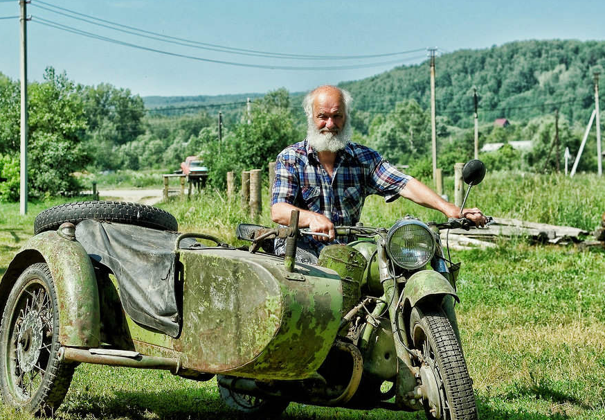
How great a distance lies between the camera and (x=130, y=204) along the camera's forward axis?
5683mm

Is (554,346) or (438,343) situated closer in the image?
(438,343)

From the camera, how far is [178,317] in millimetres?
4682

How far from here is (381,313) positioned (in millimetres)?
4836

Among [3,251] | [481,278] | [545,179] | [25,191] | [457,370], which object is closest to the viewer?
[457,370]

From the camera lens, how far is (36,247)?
5.44 meters

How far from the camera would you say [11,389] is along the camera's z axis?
552cm

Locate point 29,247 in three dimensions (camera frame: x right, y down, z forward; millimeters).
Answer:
(-1864, 257, 5545)

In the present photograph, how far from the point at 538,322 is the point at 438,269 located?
482cm

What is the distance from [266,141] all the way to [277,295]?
111ft

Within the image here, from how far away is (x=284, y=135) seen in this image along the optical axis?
1519 inches

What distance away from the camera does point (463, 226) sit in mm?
5036

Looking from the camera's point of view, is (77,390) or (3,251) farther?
(3,251)

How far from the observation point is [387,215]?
1964 centimetres

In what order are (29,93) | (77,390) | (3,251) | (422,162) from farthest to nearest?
(422,162) → (29,93) → (3,251) → (77,390)

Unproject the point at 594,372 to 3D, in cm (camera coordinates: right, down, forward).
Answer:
(244, 136, 695)

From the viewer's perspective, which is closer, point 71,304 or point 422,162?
point 71,304

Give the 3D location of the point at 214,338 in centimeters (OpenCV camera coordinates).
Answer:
(-48, 70, 444)

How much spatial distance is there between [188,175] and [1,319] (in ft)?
116

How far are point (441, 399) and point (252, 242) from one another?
137 cm

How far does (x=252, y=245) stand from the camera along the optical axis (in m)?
4.72

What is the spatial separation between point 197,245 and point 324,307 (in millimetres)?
1067

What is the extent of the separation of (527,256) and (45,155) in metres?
30.6
